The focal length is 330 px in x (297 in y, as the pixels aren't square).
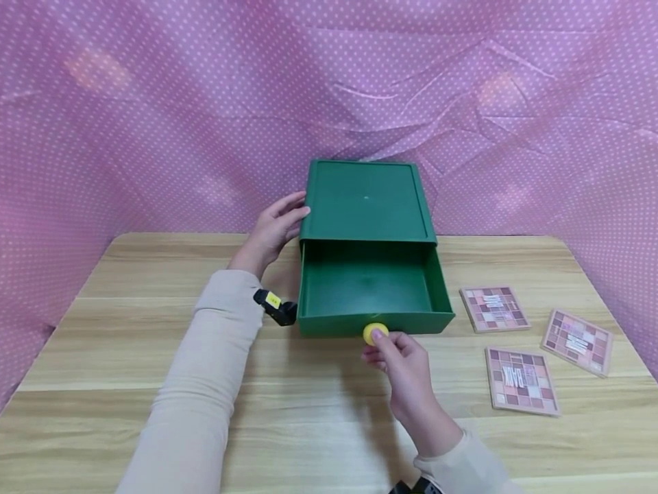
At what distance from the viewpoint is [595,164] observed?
0.575m

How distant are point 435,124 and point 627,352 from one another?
0.556 m

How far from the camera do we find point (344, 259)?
49.0cm

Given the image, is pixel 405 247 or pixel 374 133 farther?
pixel 374 133

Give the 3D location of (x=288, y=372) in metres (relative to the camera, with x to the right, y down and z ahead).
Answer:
(-0.064, 0.221, 0.532)

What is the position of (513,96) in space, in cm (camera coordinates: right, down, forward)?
(30.0, -27.1, 50.9)

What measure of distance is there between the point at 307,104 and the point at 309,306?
0.344 metres

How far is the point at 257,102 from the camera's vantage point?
21.00 inches

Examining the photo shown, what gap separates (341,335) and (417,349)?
22.9 cm

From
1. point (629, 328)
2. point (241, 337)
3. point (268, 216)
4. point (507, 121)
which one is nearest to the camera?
point (241, 337)

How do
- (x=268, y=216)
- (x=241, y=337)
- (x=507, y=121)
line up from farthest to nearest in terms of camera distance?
(x=507, y=121), (x=268, y=216), (x=241, y=337)

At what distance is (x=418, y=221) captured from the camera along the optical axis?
465 millimetres

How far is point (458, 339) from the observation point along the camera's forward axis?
565 millimetres

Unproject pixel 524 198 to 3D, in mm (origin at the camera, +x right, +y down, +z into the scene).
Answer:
(416, -114, 664)

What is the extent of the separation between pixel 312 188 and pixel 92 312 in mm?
458

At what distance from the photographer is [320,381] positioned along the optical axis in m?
0.521

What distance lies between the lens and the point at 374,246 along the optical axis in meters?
0.487

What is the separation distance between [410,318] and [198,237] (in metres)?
0.536

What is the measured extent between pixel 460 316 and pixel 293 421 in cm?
34.4

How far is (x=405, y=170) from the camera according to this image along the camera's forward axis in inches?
21.56

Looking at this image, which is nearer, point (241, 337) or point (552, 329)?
point (241, 337)

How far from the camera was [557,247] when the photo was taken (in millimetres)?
699

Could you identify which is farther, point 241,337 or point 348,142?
point 348,142
